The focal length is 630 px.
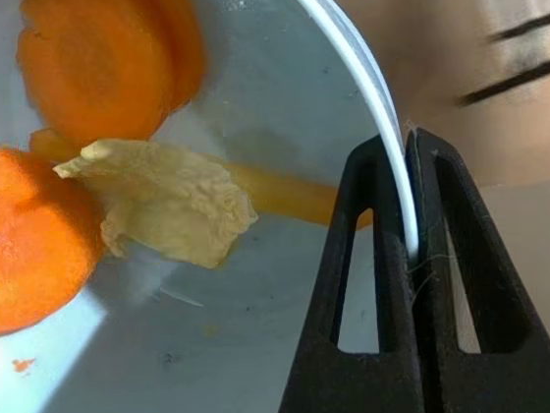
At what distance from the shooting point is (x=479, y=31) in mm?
1890

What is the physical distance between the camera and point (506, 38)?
2.06m

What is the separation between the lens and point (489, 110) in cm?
182.6

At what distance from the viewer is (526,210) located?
807mm

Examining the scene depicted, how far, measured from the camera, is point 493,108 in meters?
1.86
